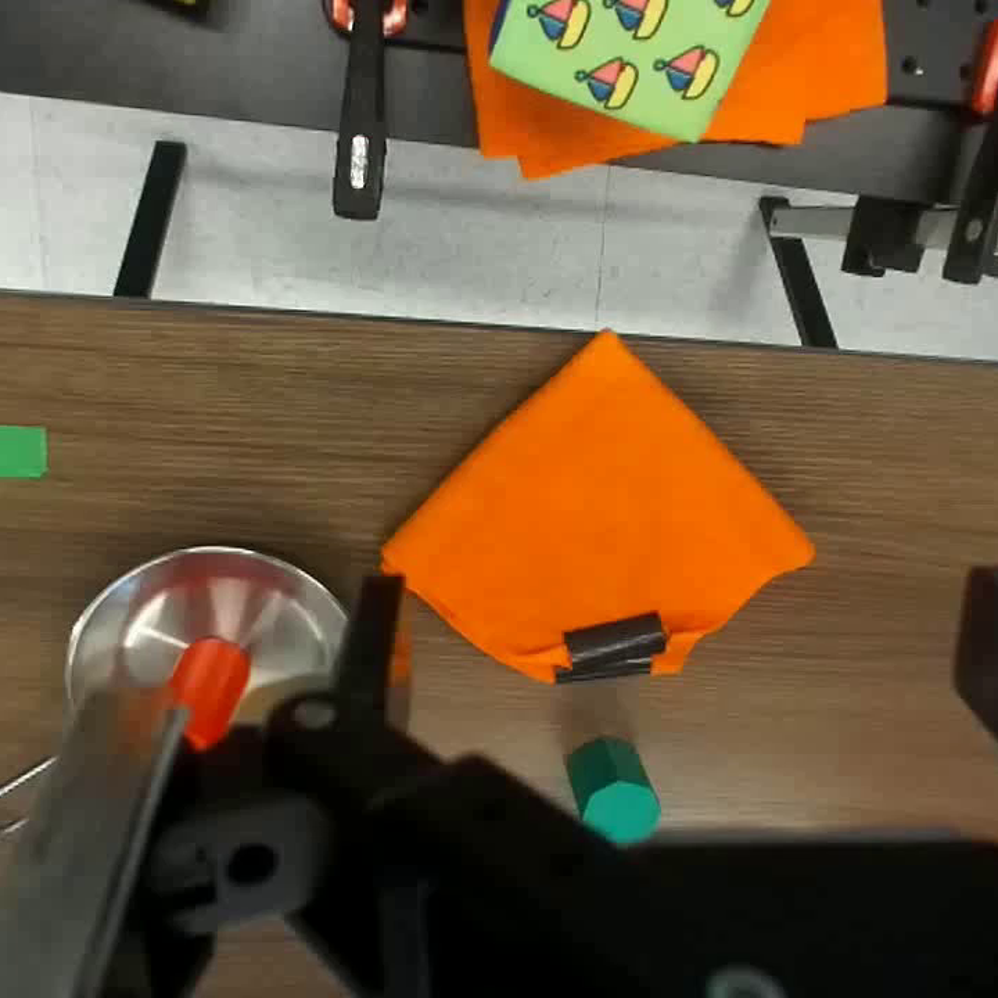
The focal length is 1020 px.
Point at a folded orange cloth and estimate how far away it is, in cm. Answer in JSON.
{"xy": [596, 499], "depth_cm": 45.9}
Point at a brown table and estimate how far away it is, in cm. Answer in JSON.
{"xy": [937, 459], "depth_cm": 48.3}
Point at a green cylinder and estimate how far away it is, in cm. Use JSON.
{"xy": [614, 792], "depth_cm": 49.2}
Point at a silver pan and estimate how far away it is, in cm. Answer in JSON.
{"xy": [211, 600], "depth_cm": 47.4}
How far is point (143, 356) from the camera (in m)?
0.438
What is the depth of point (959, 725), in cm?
53.3
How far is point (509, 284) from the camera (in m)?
1.093
